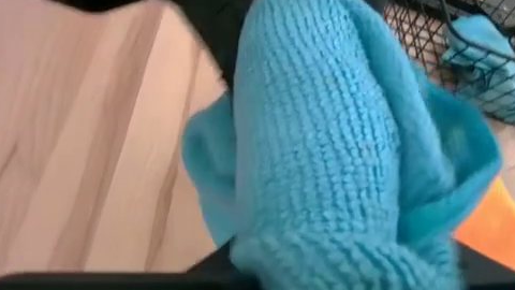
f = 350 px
Question: Is the blue towel at (x=352, y=170) within a radius of 110 mm around the gripper fingertips?
Answer: Yes.

Question: Along the tool's pointing axis, how far past the tip is the orange towel at (x=493, y=231) (mm)?
Answer: 101 mm.

Question: Work out how far left or right the orange towel at (x=493, y=231) is from the claw. I need it in mm.
Answer: Right: 119 mm.

